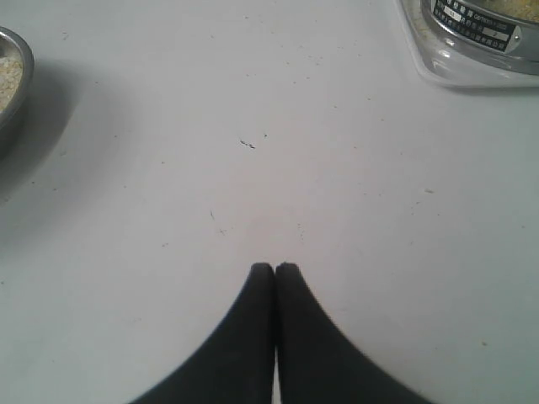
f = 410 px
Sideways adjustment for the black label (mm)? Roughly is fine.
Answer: right by 180
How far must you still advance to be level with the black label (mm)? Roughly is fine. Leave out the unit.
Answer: 268
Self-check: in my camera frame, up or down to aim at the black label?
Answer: up
